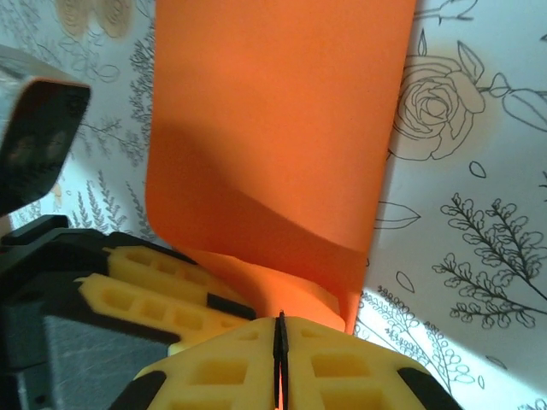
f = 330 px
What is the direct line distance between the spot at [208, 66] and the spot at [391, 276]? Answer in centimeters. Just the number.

9.4

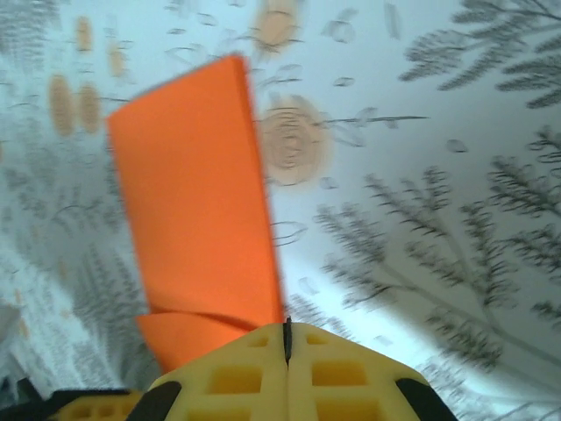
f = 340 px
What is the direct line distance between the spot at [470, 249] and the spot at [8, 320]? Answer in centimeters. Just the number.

17.9

